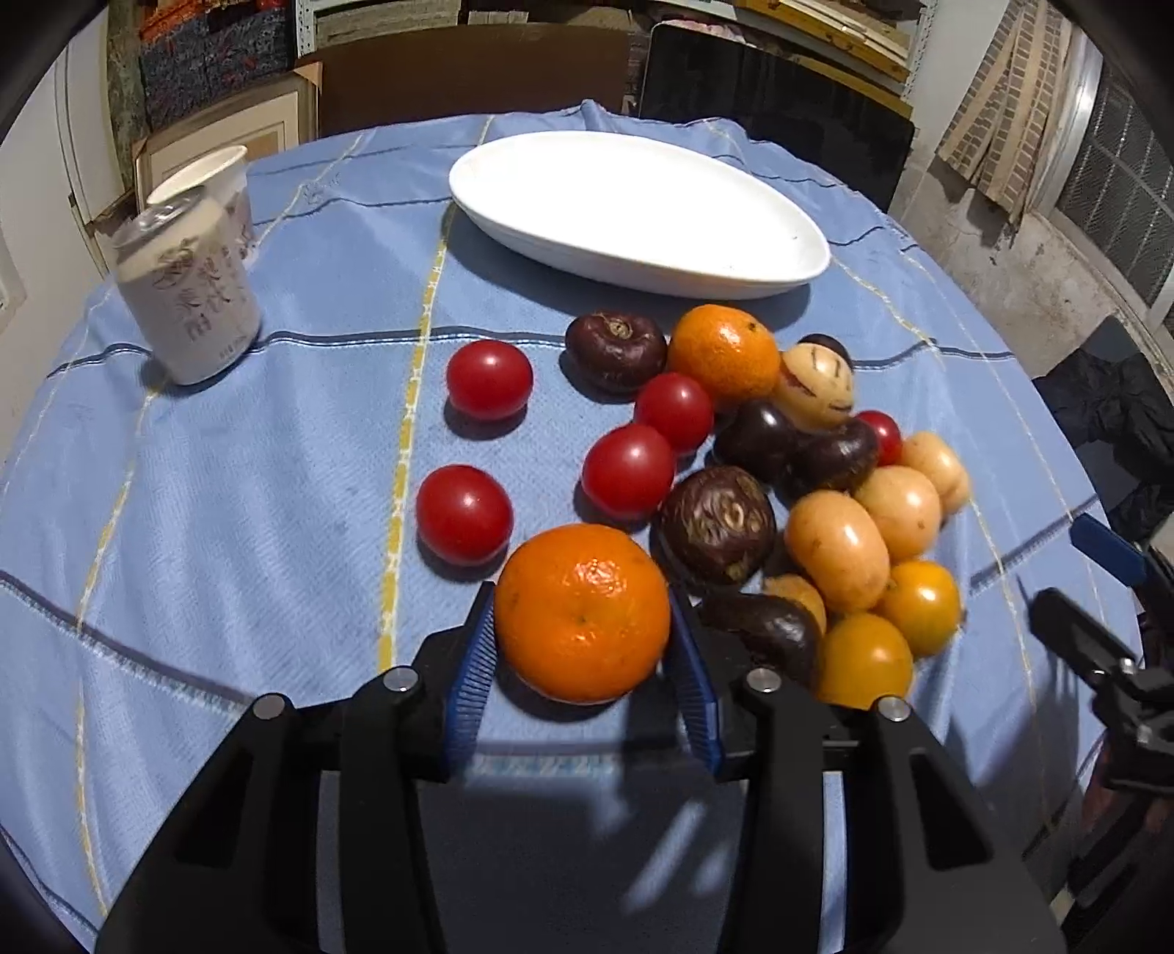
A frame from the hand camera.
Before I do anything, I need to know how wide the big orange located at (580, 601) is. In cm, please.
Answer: Close to 4.2 centimetres.
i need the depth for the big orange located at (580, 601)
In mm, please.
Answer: That's 96 millimetres.
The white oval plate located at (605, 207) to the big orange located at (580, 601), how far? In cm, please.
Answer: About 28.6 centimetres apart.
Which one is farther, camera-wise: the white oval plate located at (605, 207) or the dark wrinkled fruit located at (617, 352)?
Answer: My answer is the white oval plate.
